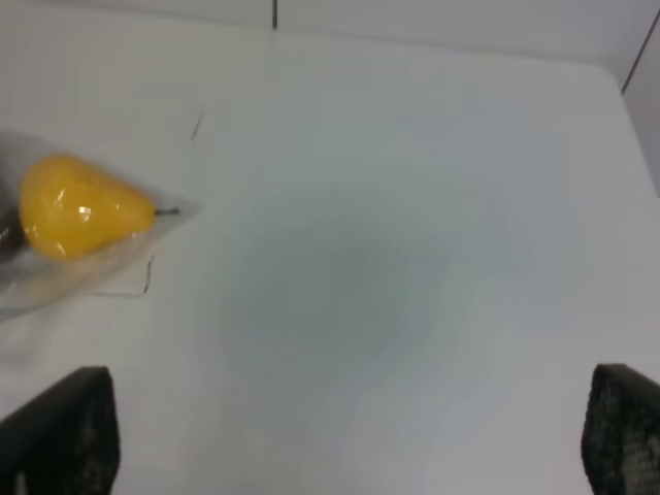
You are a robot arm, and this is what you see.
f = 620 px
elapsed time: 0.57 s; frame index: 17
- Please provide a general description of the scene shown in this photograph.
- The photograph shows a largely empty, pale surface bearing a few short dark marks. At the left edge, a glossy yellow object resembling a pear with a dark stem rests in or on a greyish holder that is partly out of view. Dark, blurred gripper parts appear in the lower left and lower right corners.
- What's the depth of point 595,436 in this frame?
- ~0.119 m
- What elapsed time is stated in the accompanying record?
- 0.57 s
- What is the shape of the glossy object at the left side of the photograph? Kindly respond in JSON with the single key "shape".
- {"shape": "pear-shaped"}
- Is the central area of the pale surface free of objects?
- Yes, the central area of the surface is free of objects.
